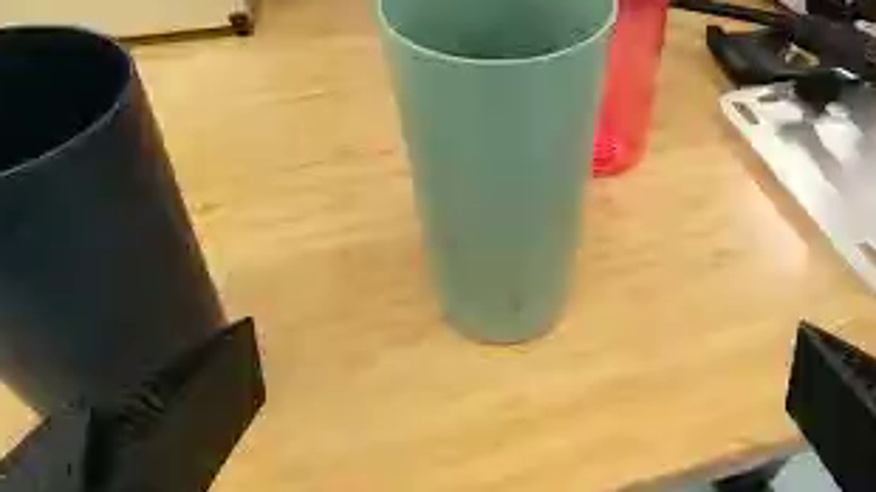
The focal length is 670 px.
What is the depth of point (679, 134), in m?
0.46
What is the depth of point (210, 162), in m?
0.43
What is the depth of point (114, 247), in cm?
20.7
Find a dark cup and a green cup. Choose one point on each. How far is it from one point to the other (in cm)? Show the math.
Dark cup: pixel (38, 205), depth ~ 18.1 cm
Green cup: pixel (501, 171), depth ~ 24.6 cm
Offset across the image ~ 12.3 cm
Depth offset = 24.6 - 18.1 = 6.5 cm
Total distance = sqrt(offset across the image**2 + depth offset**2) = sqrt(12.3**2 + 6.5**2) = 13.9 cm
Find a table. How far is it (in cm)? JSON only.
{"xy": [334, 439], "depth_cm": 29.5}
